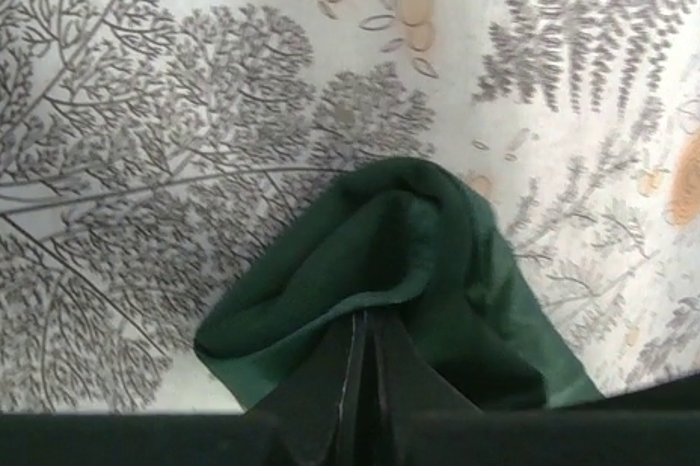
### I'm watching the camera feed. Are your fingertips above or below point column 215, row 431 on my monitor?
above

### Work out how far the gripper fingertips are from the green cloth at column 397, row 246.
17 mm

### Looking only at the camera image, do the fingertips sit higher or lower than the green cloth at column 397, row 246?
lower

